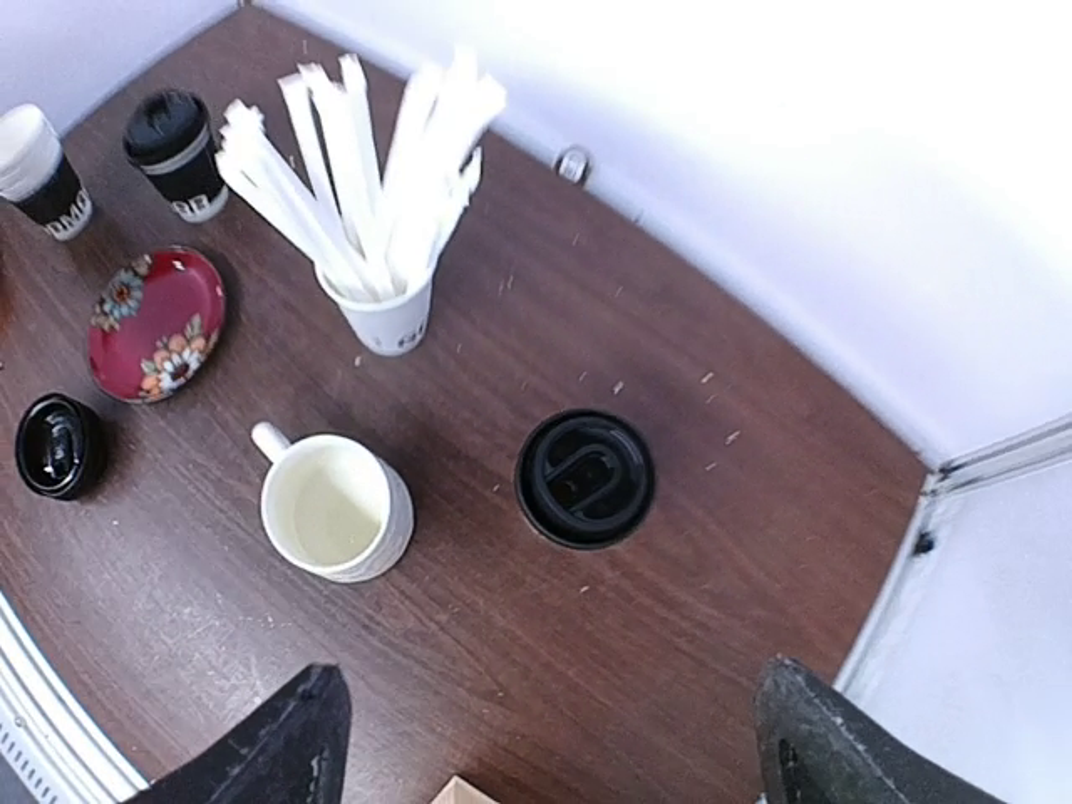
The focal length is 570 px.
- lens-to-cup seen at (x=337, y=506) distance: 39.4 centimetres
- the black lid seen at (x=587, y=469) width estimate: 8.5 centimetres
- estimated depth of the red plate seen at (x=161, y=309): 45.0 centimetres
